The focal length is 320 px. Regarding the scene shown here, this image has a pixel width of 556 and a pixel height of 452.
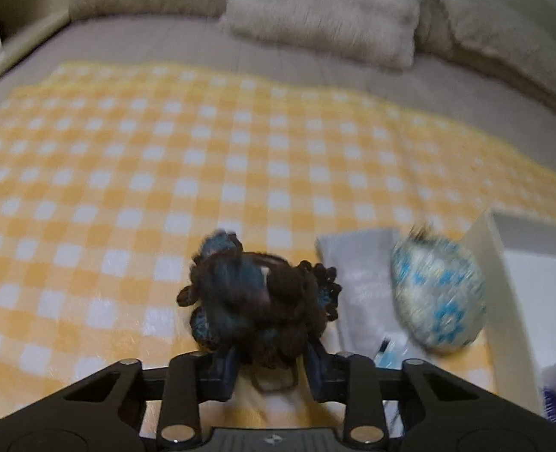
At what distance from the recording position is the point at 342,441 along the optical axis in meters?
0.06

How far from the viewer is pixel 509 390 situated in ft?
0.56

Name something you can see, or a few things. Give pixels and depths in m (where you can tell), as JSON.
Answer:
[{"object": "checked cloth", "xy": [110, 176], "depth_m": 0.246}, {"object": "white box", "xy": [548, 278]}, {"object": "grey pouch", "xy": [363, 287], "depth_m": 0.213}]

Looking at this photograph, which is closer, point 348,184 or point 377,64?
point 348,184

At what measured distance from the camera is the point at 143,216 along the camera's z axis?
0.23 m

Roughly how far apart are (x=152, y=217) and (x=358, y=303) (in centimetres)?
16.3

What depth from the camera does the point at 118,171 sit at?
252 mm

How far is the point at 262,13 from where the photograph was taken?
464 millimetres

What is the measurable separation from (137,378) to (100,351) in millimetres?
101

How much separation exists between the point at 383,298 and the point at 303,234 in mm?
81

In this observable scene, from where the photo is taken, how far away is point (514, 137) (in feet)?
1.54

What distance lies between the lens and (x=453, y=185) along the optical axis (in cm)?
32.8

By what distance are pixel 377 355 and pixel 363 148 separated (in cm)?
22.7

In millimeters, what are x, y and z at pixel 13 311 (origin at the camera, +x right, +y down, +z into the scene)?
(-177, 51, 153)

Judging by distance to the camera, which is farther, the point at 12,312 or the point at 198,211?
the point at 198,211

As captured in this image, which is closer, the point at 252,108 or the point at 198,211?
the point at 198,211

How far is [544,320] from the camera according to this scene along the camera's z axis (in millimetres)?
229

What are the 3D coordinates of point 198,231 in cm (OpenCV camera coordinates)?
(-5.8, 0.4, 23.2)
